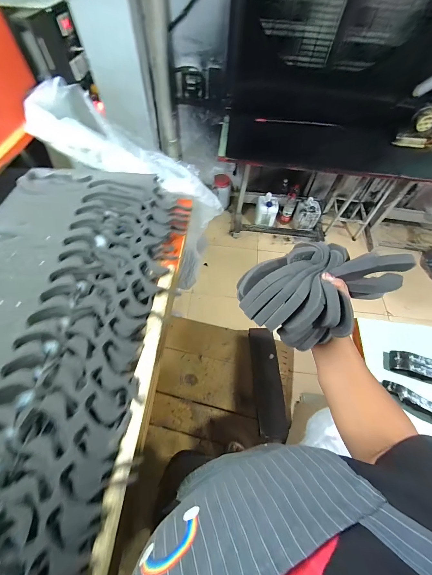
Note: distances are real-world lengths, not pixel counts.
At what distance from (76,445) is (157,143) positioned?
1961mm

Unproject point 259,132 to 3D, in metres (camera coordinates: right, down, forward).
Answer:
(0.325, -1.170, 1.756)

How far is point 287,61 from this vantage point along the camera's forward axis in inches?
54.30

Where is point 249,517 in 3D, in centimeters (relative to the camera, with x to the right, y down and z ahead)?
(3.0, 20.8, 21.0)

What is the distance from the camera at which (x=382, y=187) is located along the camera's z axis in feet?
5.825

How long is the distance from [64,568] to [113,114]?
2.037m

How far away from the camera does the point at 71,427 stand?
396 millimetres

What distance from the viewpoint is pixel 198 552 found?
0.663 feet

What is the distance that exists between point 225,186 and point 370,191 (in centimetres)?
121.9

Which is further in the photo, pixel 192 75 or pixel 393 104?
pixel 192 75

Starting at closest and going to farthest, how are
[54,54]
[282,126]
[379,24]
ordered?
[54,54], [379,24], [282,126]

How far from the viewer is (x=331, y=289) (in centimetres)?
32.8

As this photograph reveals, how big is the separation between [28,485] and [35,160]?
3.145 ft

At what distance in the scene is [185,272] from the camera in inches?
47.82

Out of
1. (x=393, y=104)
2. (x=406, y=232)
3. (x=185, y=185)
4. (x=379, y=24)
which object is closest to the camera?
(x=185, y=185)

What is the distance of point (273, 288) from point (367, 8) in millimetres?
1729

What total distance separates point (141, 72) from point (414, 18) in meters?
1.438

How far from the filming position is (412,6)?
110.1 cm

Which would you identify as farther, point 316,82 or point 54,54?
point 316,82

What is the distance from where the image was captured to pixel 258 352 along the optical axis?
1409 mm

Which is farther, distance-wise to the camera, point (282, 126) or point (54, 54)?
point (282, 126)

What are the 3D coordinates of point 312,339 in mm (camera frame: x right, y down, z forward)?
(139, 75, 335)

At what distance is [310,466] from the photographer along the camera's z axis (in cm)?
24.1
